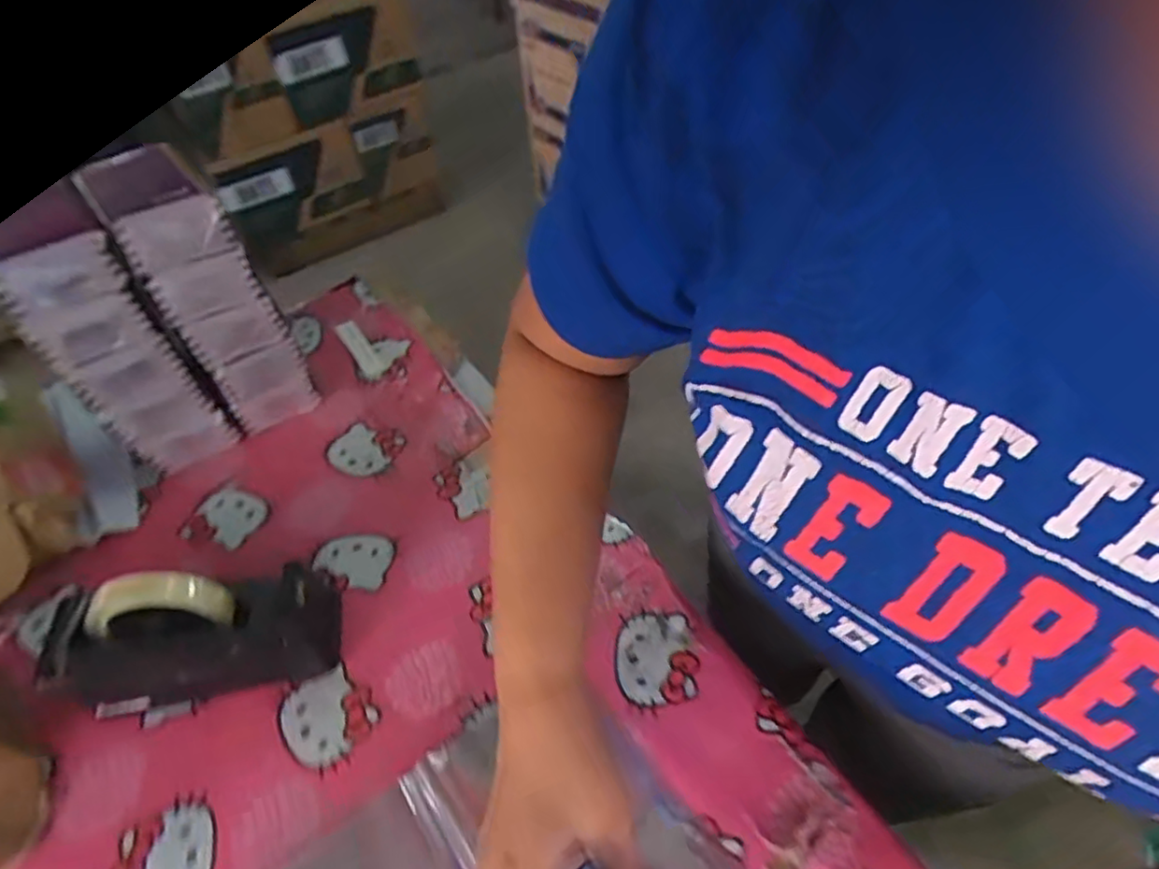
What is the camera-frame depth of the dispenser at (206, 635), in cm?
53.8
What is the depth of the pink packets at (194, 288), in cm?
67.6
